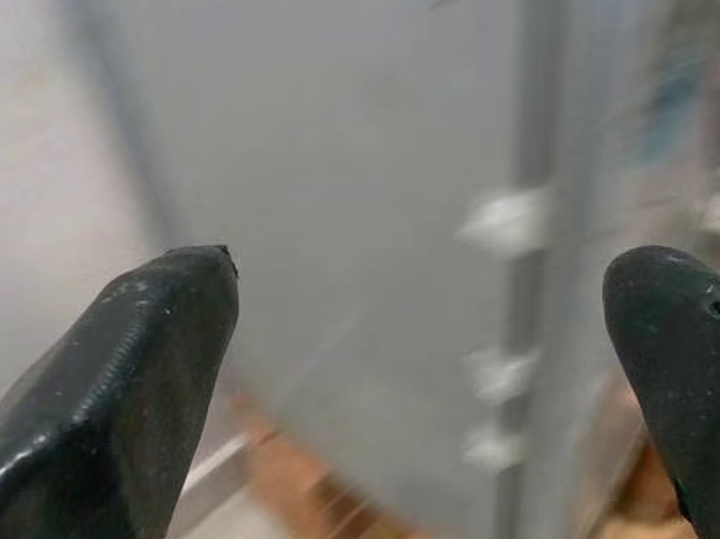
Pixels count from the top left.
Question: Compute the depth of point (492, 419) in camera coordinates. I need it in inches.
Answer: ~16.1 inches

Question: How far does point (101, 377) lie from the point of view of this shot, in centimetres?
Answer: ~6.2 centimetres

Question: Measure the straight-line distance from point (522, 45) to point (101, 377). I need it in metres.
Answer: ~0.233 metres

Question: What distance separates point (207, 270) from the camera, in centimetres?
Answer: ~8.9 centimetres

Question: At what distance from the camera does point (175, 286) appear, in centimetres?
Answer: ~7.8 centimetres

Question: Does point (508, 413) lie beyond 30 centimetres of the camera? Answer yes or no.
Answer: yes

